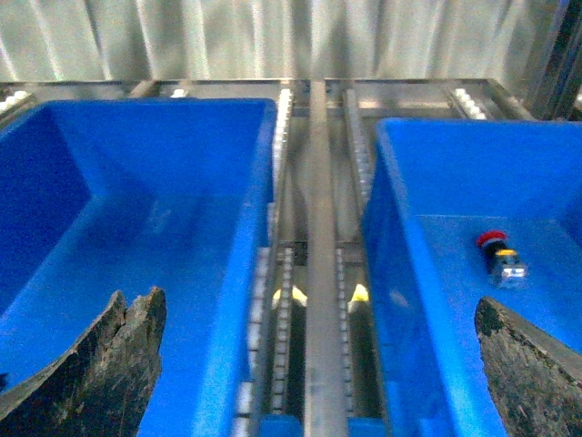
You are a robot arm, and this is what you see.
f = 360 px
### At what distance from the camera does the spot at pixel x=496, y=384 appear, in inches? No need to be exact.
Maybe 3 in.

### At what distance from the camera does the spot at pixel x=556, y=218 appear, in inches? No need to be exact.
Maybe 23 in.

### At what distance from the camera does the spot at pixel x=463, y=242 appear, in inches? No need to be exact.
Maybe 21 in.

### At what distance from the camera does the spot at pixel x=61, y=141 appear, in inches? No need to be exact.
Maybe 23 in.

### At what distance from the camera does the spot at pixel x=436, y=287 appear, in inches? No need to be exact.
Maybe 11 in.

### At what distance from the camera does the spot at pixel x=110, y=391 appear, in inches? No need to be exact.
Maybe 3 in.

